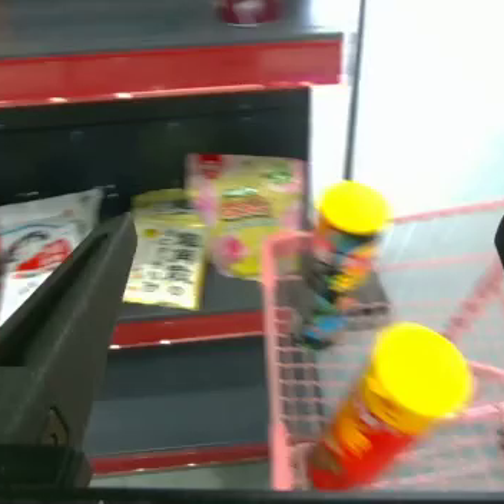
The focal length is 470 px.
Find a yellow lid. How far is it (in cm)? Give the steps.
Pixel: (354, 205)
Opposite edges: (322, 197), (386, 219)
Size in pixels = √((386 - 322)² + (219 - 197)²) = 68 px
Physical size ≈ 6.2 cm
Depth = focal length · physical size / size in pixels = 470 · 6.2 / 68 = 42.9 cm
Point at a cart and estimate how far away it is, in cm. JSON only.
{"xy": [500, 451], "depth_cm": 101.7}
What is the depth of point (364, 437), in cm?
35.0
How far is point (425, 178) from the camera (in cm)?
179.2
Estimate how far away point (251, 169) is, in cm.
67.2
